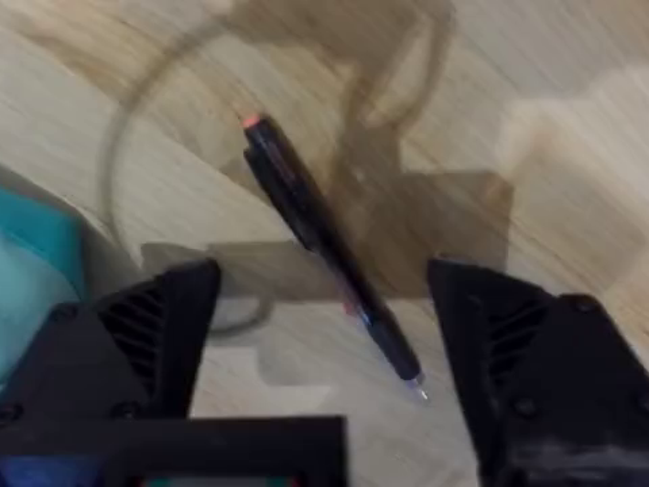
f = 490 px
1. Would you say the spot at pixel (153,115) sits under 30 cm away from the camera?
yep
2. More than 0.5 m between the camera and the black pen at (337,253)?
nope
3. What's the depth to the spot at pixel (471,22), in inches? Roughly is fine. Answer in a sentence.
Looking through the camera, the spot at pixel (471,22) is about 7 in away.
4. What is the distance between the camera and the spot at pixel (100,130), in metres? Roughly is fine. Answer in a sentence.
The camera is separated from the spot at pixel (100,130) by 0.18 m.
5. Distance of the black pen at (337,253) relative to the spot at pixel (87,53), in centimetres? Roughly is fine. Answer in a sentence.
The vector from the spot at pixel (87,53) to the black pen at (337,253) has a length of 12 cm.
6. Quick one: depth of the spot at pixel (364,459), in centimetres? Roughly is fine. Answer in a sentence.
The spot at pixel (364,459) lies at roughly 25 cm from the camera.
